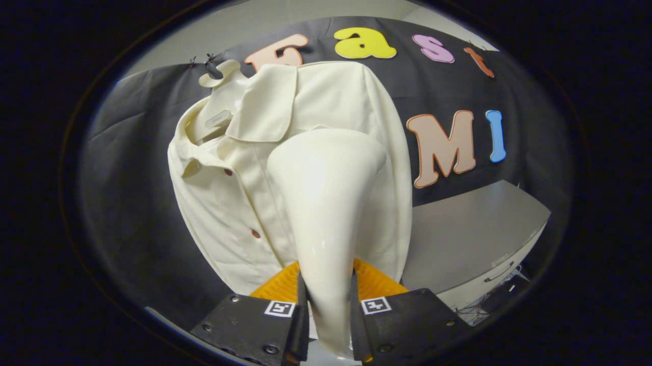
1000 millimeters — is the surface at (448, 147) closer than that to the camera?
Yes.
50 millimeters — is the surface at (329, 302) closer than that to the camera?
No.
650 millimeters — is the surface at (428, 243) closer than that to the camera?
Yes.
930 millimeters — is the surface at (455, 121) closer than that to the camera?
Yes.
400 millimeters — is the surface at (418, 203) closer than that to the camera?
No.
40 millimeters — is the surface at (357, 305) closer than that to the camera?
No.
